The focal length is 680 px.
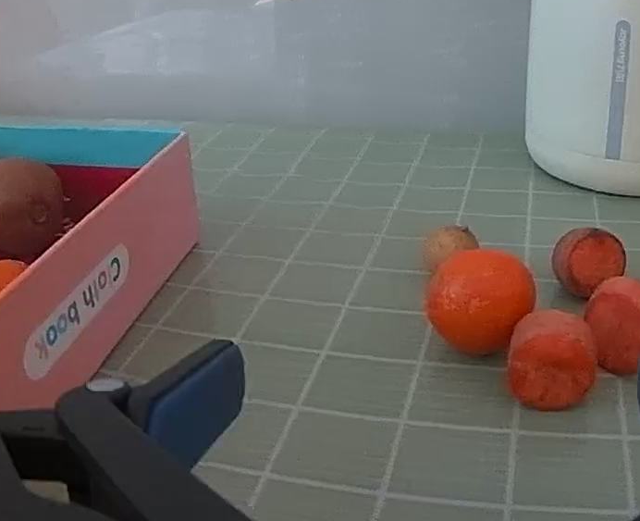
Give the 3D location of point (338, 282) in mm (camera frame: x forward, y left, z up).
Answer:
(313, -8, -10)

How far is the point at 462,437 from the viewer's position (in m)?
0.218

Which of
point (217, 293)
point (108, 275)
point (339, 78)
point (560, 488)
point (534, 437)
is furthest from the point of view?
point (339, 78)

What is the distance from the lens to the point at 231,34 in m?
0.543

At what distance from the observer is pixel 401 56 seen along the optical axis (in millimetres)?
506

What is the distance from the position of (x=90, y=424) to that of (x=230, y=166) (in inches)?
14.84

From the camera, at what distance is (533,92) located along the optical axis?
15.48 inches

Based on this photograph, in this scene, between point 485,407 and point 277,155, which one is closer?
point 485,407

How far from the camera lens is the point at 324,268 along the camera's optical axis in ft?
1.067

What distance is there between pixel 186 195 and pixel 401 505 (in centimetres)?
19.4

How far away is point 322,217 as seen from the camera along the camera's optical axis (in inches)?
14.77

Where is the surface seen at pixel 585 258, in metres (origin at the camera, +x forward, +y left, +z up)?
(0.270, -0.109, 0.000)

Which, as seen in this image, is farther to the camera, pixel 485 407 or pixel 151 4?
pixel 151 4

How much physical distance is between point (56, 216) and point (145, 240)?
7.7 cm

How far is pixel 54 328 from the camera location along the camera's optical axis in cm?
22.7

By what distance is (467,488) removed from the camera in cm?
19.8

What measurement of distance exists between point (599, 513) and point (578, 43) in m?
0.263
